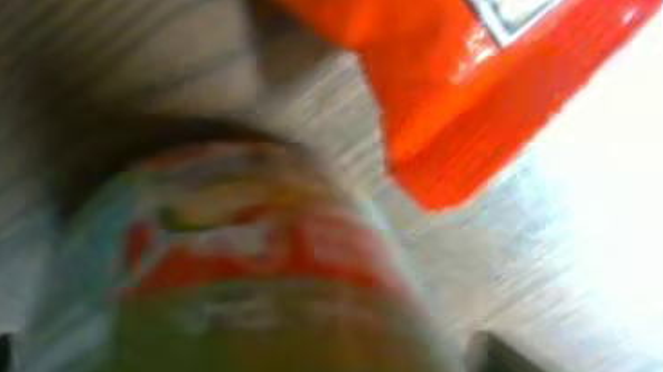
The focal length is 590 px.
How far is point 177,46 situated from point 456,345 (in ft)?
0.31

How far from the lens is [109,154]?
0.10 metres

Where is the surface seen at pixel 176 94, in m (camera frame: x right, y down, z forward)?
(-0.027, -0.016, 0.097)

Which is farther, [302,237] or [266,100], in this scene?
[266,100]

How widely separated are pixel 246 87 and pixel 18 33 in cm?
3.8

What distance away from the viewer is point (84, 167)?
99 mm

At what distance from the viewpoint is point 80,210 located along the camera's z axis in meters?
0.10

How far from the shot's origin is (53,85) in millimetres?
91

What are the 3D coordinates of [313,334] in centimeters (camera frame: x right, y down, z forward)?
(-0.2, 1.6, 6.5)

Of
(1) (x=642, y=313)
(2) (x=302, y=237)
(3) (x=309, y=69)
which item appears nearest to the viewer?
(2) (x=302, y=237)

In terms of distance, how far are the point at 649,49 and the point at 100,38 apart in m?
0.10

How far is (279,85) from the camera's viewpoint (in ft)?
0.33

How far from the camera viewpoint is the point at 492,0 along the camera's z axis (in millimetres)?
67

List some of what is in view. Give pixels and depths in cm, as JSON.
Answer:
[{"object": "blurred green can", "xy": [241, 313], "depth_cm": 6.5}]

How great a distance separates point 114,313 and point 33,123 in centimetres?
4.3

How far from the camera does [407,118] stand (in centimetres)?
8.1

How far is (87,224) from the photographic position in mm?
94
